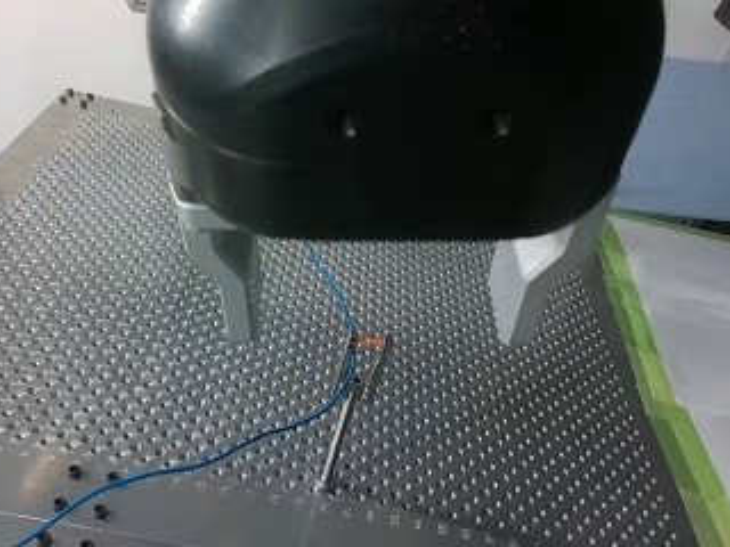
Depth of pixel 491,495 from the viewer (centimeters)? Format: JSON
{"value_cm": 60.7}
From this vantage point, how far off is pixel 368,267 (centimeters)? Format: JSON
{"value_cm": 84.6}
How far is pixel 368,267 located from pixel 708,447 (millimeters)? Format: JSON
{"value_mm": 410}
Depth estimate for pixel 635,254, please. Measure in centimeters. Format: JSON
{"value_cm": 103.5}
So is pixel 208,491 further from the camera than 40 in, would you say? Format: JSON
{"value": false}
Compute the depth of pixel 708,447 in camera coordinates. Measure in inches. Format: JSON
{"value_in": 28.5}
